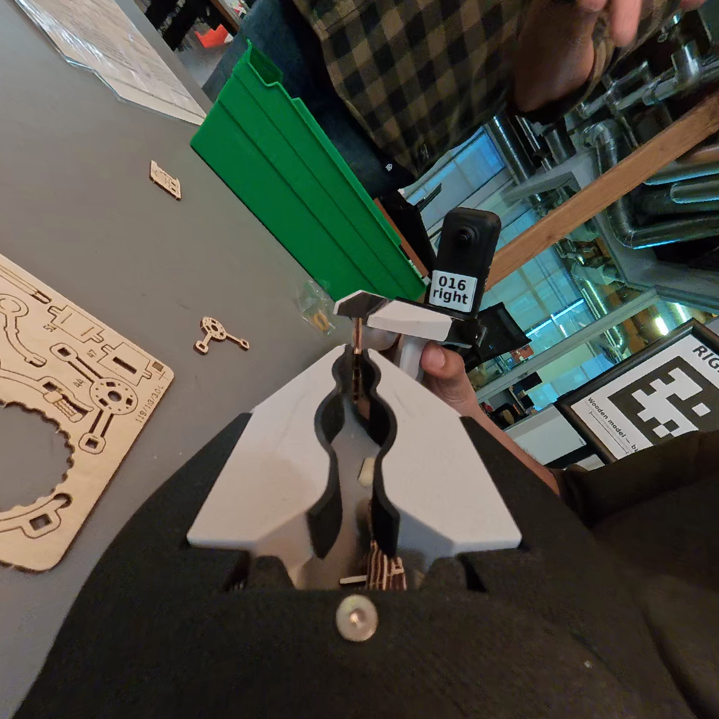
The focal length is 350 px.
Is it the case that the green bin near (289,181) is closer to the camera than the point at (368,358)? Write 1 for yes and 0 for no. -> 0
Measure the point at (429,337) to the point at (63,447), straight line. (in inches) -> ~6.7 inches
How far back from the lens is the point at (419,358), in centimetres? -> I'd say 22.1 centimetres.
